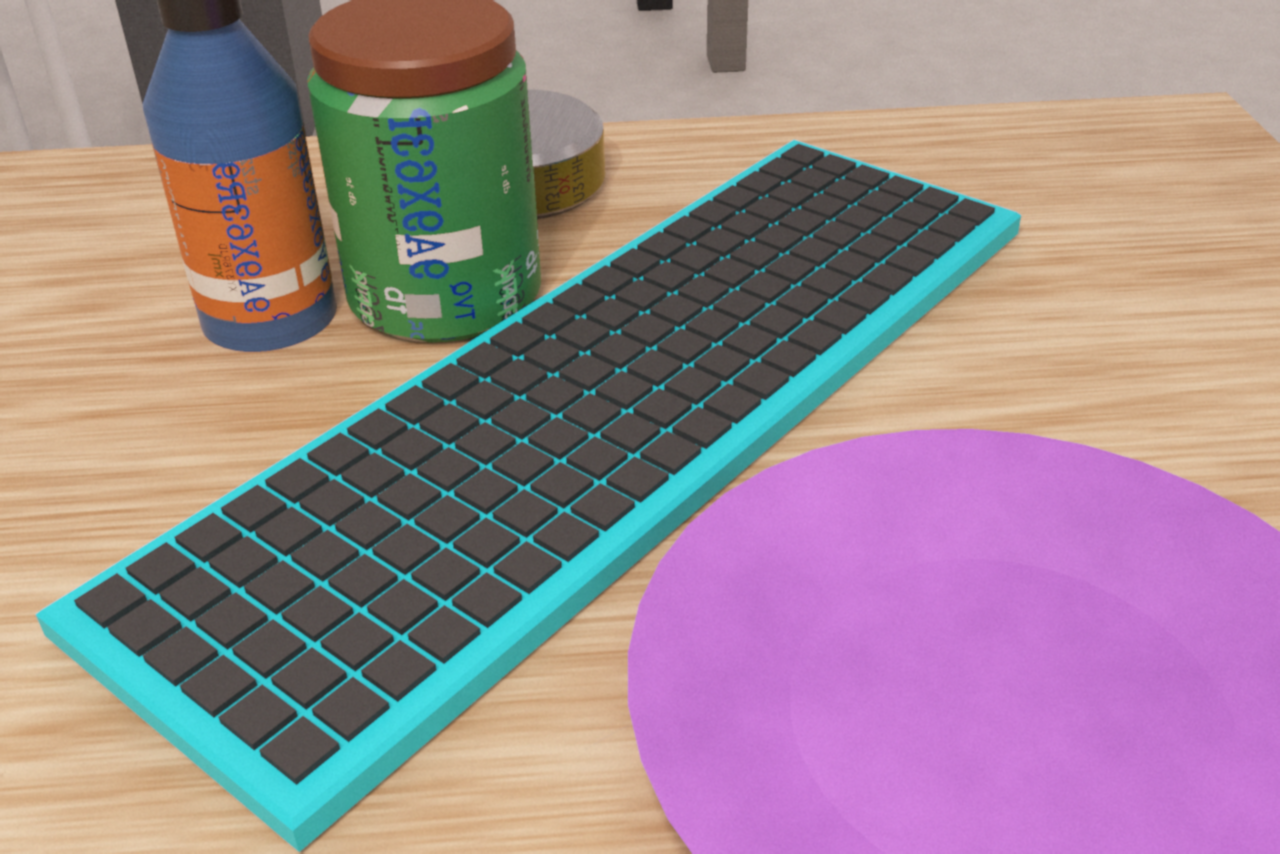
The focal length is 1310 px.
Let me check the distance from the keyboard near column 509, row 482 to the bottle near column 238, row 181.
6.6 inches

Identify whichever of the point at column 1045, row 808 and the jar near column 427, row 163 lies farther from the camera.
the jar near column 427, row 163

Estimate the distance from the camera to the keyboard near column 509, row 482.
18.3 inches

